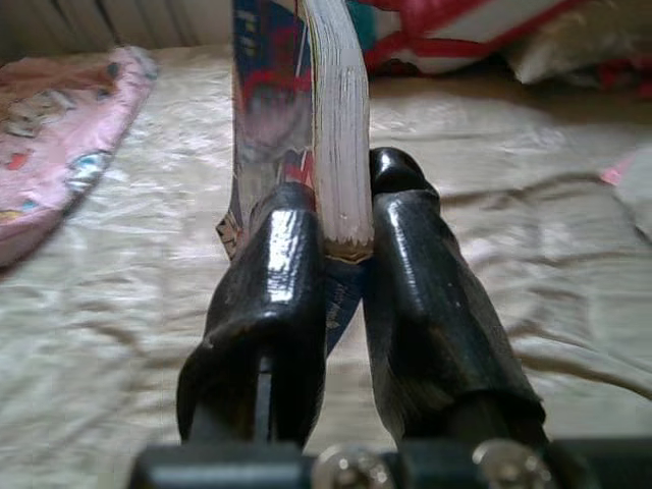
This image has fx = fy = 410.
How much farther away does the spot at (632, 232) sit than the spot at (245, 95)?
About 417 mm further away.
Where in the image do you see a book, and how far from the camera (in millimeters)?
(331, 122), 76 mm
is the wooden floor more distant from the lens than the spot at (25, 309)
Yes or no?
I can't tell, because I don't see any wooden floor.
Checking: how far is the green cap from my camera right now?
I can't see the green cap here.
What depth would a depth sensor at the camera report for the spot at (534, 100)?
Estimated at 871 mm.
